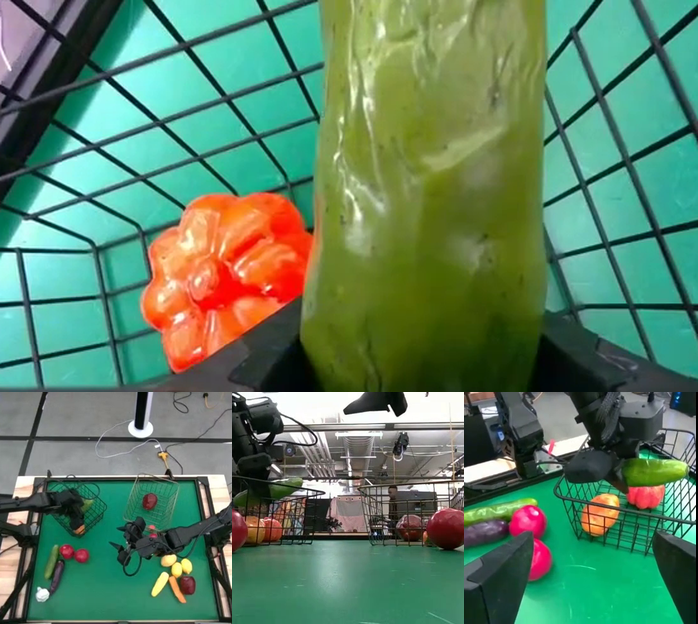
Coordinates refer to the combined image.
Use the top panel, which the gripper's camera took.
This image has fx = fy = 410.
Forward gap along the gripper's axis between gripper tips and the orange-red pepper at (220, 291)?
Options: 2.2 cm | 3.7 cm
3.7 cm
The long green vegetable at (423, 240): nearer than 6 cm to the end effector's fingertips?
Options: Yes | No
Yes
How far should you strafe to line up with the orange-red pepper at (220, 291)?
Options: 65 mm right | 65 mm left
65 mm left
